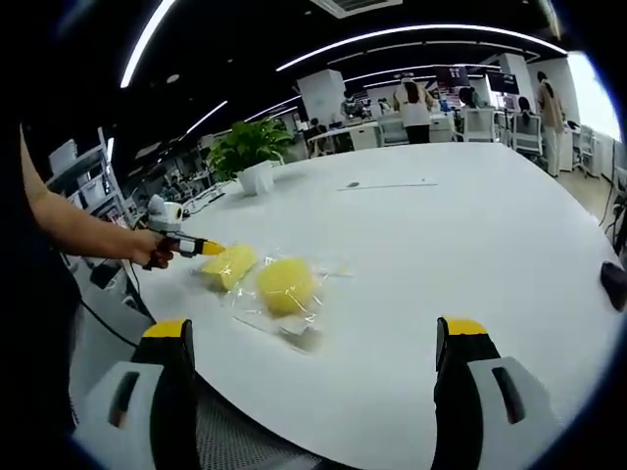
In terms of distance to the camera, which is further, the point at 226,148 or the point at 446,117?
the point at 446,117

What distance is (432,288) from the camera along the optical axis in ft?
0.733

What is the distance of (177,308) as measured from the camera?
12.98 inches

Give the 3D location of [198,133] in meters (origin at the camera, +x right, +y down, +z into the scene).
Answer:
(-3.541, -2.952, 5.029)

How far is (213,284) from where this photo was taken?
374 millimetres

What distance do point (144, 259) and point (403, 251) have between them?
50.2cm

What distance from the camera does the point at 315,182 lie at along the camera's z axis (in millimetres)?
750

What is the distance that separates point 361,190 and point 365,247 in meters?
0.267

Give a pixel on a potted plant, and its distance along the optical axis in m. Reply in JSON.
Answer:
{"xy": [250, 152], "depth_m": 0.758}

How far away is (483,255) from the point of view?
22.8 centimetres

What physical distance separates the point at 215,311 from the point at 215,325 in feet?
0.107

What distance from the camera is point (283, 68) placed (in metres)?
3.463

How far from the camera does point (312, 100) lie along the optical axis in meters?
4.993

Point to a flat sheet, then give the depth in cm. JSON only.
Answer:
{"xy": [387, 184], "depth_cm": 54.8}

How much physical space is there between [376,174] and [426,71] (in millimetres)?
6646

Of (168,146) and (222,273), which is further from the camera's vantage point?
(168,146)

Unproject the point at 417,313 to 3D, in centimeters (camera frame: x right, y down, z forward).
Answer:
(11.8, 9.6, 20.2)

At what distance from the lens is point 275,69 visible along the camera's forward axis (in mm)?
3515

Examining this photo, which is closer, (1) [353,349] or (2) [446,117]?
(1) [353,349]
